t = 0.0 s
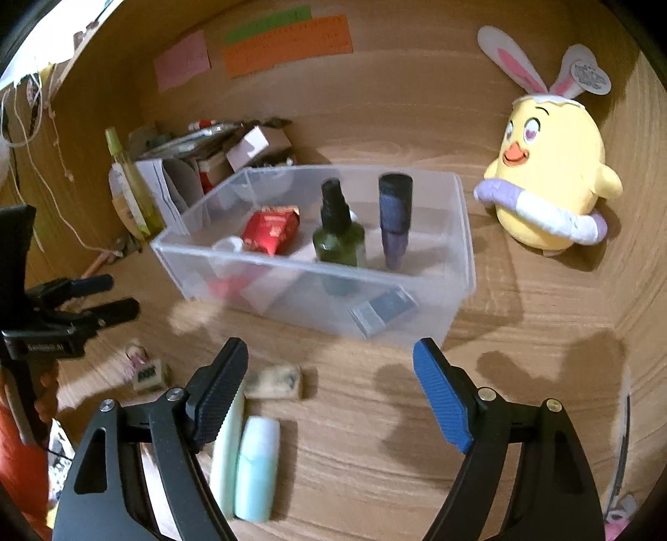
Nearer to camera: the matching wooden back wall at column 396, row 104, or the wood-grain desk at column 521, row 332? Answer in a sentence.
Of the matching wooden back wall at column 396, row 104 and the wood-grain desk at column 521, row 332, the shallower in depth is the wood-grain desk.
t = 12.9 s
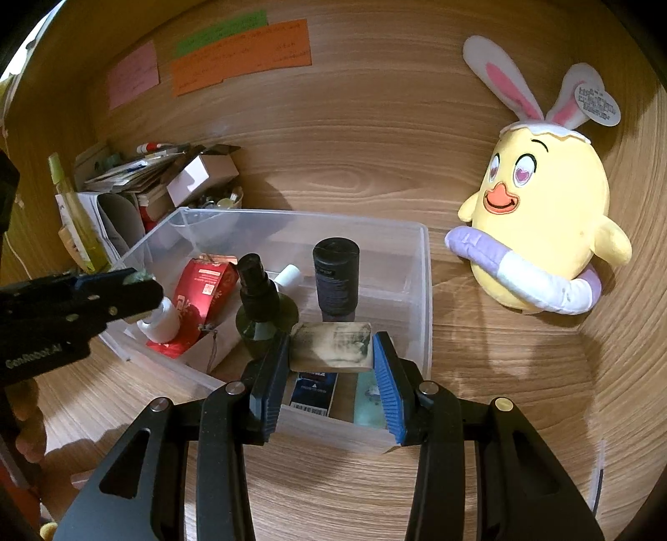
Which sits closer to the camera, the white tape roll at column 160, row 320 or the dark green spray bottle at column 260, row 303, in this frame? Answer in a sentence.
Of the white tape roll at column 160, row 320 and the dark green spray bottle at column 260, row 303, nearest the camera position is the dark green spray bottle.
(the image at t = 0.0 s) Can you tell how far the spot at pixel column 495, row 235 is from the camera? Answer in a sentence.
The spot at pixel column 495, row 235 lies at roughly 10.1 in from the camera.
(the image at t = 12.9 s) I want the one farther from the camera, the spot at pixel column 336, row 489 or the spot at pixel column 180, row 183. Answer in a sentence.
Ranking the spot at pixel column 336, row 489 and the spot at pixel column 180, row 183 by depth, the farther comes out as the spot at pixel column 180, row 183.
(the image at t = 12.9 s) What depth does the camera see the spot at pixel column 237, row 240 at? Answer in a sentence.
Seen from the camera, the spot at pixel column 237, row 240 lies at a depth of 10.0 in.
